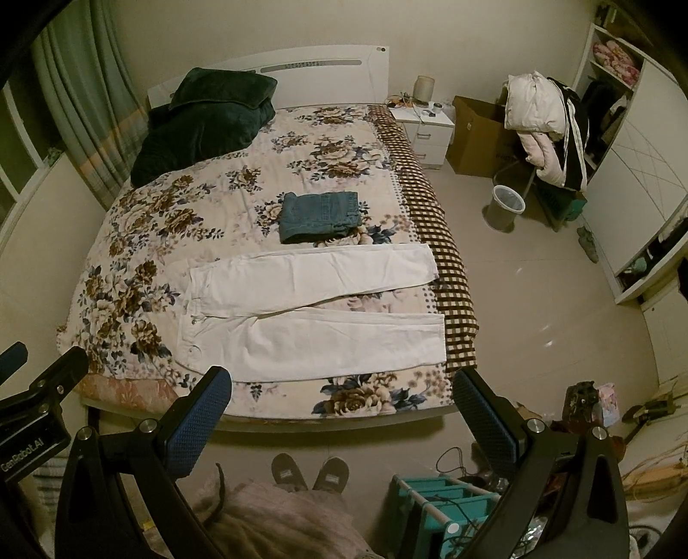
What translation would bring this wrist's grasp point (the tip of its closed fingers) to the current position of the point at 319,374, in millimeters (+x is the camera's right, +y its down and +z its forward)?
(-61, 199, 585)

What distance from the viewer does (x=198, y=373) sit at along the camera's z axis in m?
0.701

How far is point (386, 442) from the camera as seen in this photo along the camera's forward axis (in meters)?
1.009

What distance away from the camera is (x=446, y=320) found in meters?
0.765

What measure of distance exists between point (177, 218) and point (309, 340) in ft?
2.697

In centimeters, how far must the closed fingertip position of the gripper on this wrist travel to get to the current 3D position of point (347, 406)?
62.0

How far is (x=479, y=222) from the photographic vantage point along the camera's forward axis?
1.614 metres

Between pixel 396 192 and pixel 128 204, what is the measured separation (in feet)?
4.620

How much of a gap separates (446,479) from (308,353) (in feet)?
2.720

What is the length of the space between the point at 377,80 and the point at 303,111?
582mm

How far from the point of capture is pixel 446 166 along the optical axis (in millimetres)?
1903

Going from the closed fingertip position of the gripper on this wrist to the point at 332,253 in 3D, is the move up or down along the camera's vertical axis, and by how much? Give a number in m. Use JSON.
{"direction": "up", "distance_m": 0.162}

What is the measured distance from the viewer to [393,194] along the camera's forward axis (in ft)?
3.298

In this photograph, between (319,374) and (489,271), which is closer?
(319,374)

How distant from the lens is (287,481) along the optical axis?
2.903 feet

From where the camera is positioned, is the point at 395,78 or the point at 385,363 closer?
the point at 385,363

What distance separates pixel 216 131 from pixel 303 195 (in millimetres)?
725

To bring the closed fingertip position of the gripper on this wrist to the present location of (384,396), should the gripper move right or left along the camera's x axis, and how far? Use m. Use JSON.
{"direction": "right", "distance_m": 0.120}

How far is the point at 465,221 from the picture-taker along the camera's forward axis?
5.280 feet

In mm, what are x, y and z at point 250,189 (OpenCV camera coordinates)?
(-395, -442, 1042)

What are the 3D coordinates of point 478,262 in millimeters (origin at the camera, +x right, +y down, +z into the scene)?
(844, -179, 1460)

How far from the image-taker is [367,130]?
4.260 feet

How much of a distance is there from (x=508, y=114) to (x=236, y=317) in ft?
6.306

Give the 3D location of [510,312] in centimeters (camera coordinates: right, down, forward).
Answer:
(98.8, 12.6, 130.6)

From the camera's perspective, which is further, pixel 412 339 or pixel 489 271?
pixel 489 271
